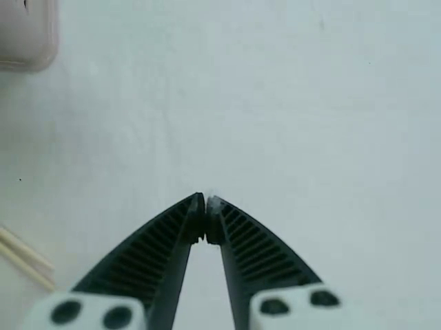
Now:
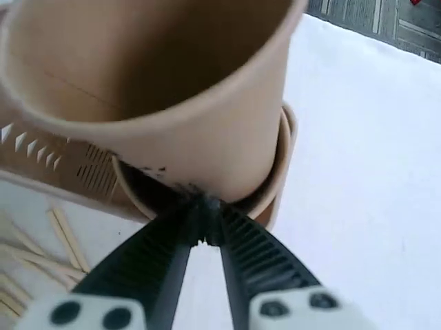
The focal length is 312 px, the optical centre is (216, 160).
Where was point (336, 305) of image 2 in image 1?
on the gripper
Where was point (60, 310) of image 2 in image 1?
on the gripper
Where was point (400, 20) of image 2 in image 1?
out of view
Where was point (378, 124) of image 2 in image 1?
out of view
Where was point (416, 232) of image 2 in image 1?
[330, 11]
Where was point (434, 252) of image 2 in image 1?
[356, 32]
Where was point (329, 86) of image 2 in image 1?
out of view
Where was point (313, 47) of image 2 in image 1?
out of view
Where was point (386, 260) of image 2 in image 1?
[298, 55]
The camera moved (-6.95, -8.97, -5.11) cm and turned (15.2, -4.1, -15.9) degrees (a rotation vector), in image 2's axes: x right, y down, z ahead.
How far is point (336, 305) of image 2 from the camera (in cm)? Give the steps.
In image 1: it moves with the camera, so can't triangulate
Estimated depth ≈ 7.5 cm
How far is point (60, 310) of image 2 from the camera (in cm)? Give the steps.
In image 1: it moves with the camera, so can't triangulate
Estimated depth ≈ 7.3 cm
